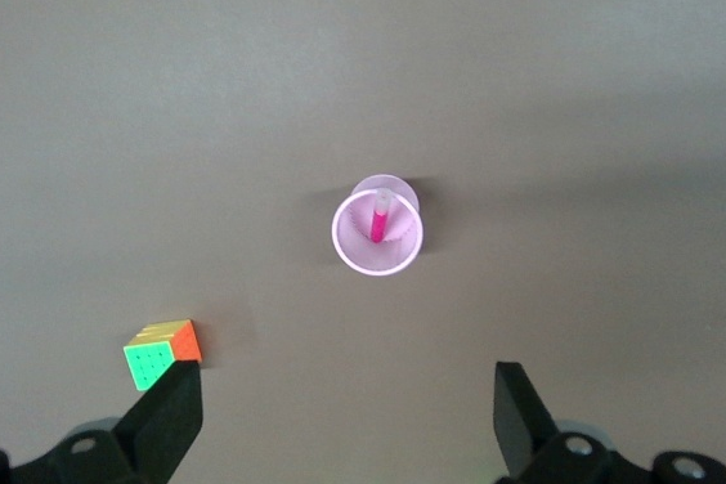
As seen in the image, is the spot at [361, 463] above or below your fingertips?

Below.

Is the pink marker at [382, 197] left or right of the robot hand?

right

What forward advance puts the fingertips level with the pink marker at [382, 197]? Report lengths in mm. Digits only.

324

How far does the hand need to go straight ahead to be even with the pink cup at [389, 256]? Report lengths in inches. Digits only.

15.0

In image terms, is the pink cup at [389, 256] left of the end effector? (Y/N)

N.

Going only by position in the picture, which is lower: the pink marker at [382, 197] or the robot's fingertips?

The robot's fingertips.

